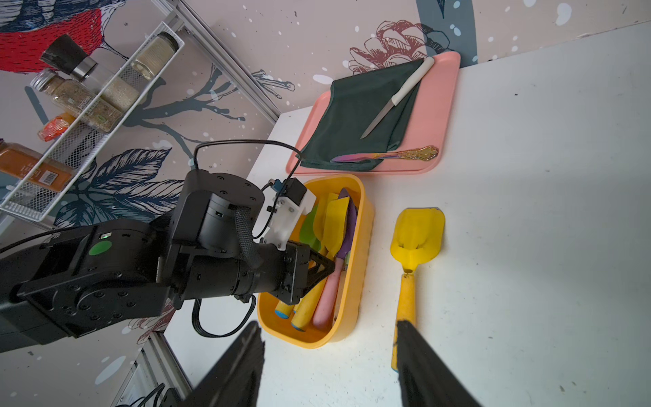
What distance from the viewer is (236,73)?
71.6 cm

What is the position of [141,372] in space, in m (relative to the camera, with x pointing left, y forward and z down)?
(0.449, 0.553, 0.386)

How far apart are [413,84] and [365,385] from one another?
0.489 meters

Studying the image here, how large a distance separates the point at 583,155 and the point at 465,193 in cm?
12.9

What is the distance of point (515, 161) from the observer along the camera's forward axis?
31.0 centimetres

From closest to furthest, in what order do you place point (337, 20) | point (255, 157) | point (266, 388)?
point (266, 388)
point (337, 20)
point (255, 157)

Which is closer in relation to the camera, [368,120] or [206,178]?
[206,178]

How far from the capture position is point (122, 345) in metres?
0.573

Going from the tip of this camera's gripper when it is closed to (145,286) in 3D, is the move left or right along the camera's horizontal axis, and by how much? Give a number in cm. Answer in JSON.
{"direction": "left", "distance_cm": 14.1}

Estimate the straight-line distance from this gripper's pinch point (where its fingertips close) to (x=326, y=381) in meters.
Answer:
0.282

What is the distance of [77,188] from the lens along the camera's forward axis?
1.652 feet

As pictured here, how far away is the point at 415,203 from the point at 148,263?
1.116 ft

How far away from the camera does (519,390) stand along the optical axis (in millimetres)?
215

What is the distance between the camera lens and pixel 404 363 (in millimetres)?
84

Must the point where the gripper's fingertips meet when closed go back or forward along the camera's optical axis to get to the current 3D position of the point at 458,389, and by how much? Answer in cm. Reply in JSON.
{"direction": "back", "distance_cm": 3.5}

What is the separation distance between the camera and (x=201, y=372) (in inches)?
17.62

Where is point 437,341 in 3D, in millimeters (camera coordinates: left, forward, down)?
(-130, 266, 151)

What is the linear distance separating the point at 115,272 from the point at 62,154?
45.7 cm

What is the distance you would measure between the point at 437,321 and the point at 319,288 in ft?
0.523

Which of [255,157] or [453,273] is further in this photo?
[255,157]

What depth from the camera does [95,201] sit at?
1.724ft

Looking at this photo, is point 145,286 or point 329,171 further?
point 329,171

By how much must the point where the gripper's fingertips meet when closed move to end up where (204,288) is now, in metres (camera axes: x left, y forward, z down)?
(0.114, 0.118, 0.025)

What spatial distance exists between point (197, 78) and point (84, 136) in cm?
31.1

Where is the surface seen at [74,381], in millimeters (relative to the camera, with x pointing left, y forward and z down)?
(570, 515, 379)

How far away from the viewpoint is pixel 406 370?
0.082 meters

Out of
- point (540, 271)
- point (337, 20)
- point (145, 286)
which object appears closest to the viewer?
point (145, 286)
